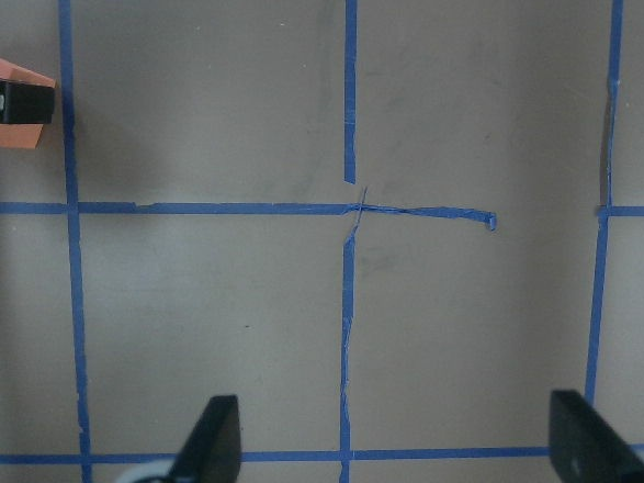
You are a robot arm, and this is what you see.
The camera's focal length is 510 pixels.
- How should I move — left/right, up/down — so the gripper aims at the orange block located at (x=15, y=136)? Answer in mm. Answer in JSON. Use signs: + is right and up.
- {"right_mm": -286, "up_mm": 100}
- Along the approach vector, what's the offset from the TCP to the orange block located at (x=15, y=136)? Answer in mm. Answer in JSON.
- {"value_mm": 256}
